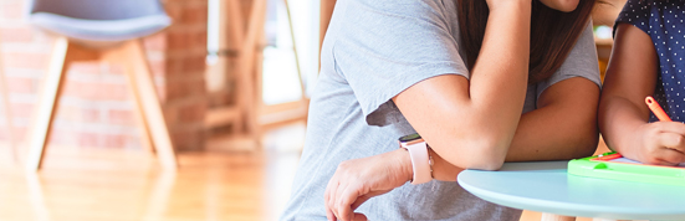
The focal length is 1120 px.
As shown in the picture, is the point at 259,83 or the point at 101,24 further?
the point at 259,83

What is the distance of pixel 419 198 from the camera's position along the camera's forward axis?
110 centimetres

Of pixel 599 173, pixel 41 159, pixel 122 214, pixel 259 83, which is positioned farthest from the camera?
pixel 259 83

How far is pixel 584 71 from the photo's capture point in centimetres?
118

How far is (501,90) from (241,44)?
3.24 metres

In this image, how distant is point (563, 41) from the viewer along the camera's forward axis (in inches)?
45.4

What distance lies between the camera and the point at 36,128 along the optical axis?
11.7 feet

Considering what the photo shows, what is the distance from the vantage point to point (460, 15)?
3.69 ft

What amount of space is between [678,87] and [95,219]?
1784mm

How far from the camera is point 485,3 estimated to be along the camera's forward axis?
3.73 feet

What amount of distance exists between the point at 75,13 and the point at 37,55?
428 mm

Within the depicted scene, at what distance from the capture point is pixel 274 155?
4.01 metres

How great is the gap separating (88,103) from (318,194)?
10.1 feet

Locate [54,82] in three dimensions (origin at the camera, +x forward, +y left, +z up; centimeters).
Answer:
(352, 88, 9)

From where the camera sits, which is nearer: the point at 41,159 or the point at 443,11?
the point at 443,11

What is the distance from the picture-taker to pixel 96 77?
4.05 metres

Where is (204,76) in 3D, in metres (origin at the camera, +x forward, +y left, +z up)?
(4.23, 0.51, 0.13)

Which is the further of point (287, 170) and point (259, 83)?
point (259, 83)

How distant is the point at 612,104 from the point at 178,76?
299cm

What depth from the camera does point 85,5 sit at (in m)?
3.77

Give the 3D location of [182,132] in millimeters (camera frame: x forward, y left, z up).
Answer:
(4089, 571, -77)

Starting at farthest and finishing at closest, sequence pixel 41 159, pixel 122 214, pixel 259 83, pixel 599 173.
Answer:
pixel 259 83 → pixel 41 159 → pixel 122 214 → pixel 599 173

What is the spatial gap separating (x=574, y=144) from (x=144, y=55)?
2.67 m
